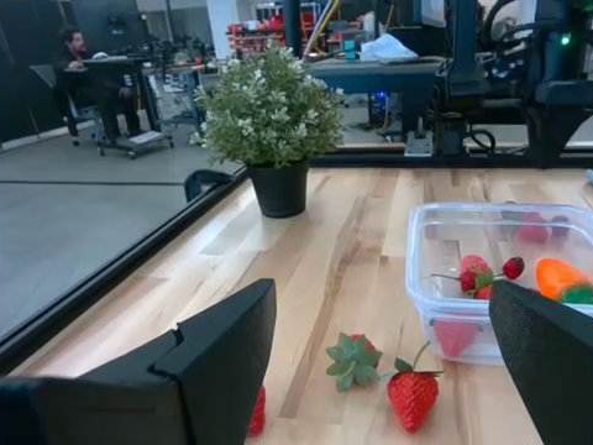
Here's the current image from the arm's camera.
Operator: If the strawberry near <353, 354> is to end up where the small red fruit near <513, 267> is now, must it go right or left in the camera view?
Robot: Right.
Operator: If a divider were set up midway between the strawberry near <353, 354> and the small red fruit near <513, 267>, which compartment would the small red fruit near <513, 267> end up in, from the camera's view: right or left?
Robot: Right.
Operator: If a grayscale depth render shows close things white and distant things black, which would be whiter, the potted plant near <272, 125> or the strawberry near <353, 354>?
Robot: The strawberry.
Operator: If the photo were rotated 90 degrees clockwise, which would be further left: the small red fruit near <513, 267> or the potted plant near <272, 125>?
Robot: The small red fruit.
